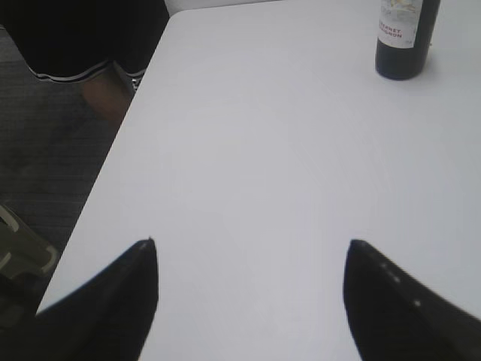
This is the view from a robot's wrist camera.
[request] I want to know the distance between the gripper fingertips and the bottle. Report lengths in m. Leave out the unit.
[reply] 0.332
